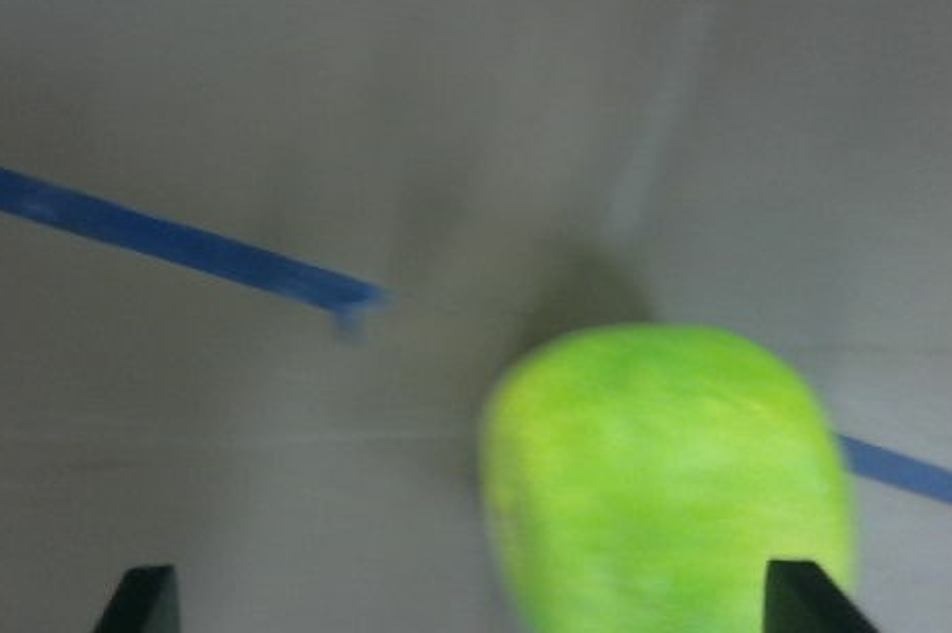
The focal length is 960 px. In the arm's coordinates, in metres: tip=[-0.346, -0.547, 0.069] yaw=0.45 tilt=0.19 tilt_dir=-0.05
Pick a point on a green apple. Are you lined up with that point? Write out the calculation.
Green apple: at (659, 458)
Spot straight below the gripper: (383, 397)
Offset right in the image ≈ 0.046 m
Offset up in the image ≈ 0.006 m (measured in the arm's xy plane; from this camera angle, the point appears below the landing spot)
Image right, in the arm's axes = (cos(yaw), sin(yaw)) = (cos(0.45), sin(0.45)) = (0.900, 0.435)
Image up, in the arm's axes = (-sin(yaw), cos(yaw)) = (-0.435, 0.900)
Move = offset right × image right + offset up × image up = 0.046 × (0.900, 0.435) + 0.006 × (-0.435, 0.900) = (0.039, 0.025) m
Goal = tip + move = (-0.346, -0.547) + (0.039, 0.025) = (-0.307, -0.522) m
Length of the move = √(0.039² + 0.025²) = 0.046 m
Lined up (within 0.02 m)? 0.046 ≥ 0.02, so no
